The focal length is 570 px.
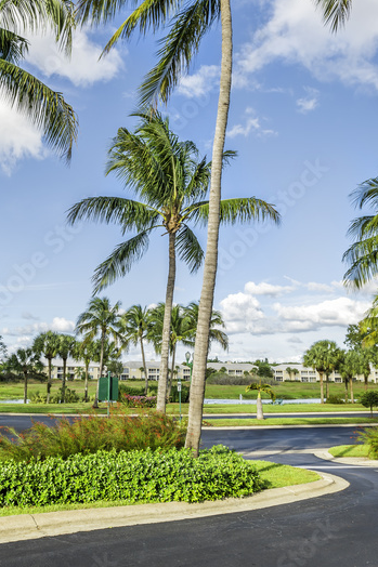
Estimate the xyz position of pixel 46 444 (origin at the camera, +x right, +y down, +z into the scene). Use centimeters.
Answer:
(-246, 275, 970)

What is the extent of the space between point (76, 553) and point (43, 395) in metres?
59.7

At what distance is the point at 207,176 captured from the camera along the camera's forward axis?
1878 cm

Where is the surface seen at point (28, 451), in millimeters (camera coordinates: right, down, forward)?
(-2682, 2802, 9410)

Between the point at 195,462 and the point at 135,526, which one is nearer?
the point at 135,526

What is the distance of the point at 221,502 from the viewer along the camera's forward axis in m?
9.13

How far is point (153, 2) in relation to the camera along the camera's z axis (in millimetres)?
11619

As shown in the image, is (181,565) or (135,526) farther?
(135,526)

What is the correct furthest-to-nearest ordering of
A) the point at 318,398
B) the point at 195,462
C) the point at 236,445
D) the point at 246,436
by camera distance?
the point at 318,398
the point at 246,436
the point at 236,445
the point at 195,462

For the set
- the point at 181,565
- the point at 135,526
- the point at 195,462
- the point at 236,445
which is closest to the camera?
the point at 181,565

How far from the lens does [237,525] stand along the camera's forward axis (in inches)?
309

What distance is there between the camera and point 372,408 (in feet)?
157

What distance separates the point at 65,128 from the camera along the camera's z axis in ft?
37.5

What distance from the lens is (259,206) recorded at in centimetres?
1715

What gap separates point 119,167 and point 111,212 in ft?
5.69

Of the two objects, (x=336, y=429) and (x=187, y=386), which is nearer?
(x=336, y=429)

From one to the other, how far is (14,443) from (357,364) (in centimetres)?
6724

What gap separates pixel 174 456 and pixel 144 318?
47.2m

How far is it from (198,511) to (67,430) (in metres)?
2.91

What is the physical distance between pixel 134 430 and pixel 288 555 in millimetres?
4573

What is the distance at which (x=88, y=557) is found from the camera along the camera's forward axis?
606 cm

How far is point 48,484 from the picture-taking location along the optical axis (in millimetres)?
8349

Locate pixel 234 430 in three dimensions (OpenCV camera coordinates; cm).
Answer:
(209, 697, 2780)
